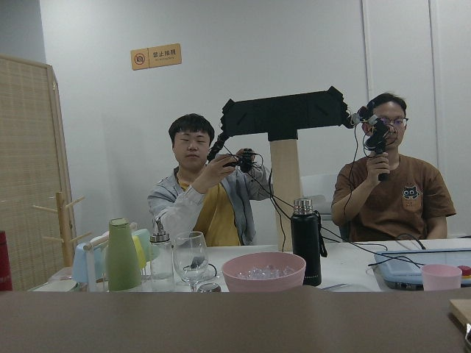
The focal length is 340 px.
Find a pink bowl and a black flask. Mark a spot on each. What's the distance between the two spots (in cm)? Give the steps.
Pink bowl: pixel (243, 264), depth ≈ 86.8 cm
Black flask: pixel (305, 224), depth ≈ 87.0 cm
Offset in the image plane ≈ 18.7 cm
Depth offset = 87.0 - 86.8 = 0.2 cm
Straight-line distance = sqrt(offset in the image plane^2 + depth offset^2) = sqrt(18.7^2 + 0.2^2) = 18.7 cm
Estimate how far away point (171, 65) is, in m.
2.59
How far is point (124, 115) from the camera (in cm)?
268.6
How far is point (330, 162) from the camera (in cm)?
243.9
